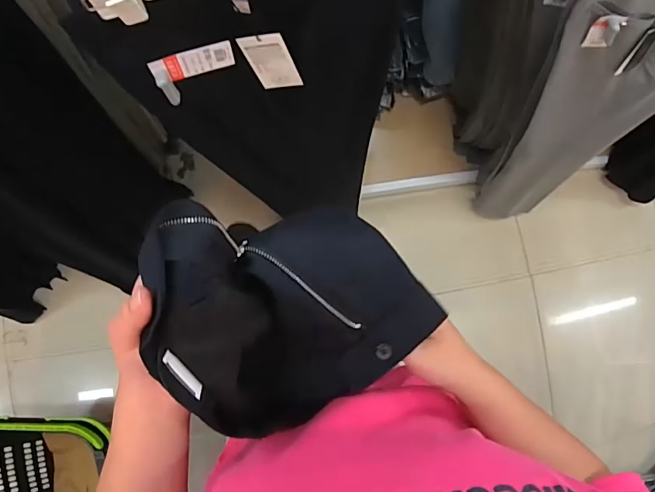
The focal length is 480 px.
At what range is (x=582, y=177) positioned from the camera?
4.885 feet

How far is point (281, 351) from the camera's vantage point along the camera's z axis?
0.370 metres

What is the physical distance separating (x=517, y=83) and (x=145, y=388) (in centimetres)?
84.8

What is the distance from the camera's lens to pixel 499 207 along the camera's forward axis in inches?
51.40

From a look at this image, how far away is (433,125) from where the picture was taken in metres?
1.494

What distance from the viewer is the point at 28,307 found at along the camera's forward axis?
1.455m

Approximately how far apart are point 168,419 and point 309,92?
0.433 meters

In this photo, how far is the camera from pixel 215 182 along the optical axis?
1.599 meters

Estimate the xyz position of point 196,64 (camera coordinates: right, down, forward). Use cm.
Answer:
(-14.2, -20.0, 48.3)

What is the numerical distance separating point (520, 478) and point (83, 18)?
20.55 inches

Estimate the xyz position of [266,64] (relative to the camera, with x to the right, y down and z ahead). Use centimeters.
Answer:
(-7.0, -21.3, 52.9)

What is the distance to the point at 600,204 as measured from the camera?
147.2cm

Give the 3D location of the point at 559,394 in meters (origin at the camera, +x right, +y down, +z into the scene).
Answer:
(0.756, 0.470, 1.367)

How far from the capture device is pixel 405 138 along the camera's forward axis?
155.5 centimetres

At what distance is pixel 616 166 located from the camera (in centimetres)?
145.3
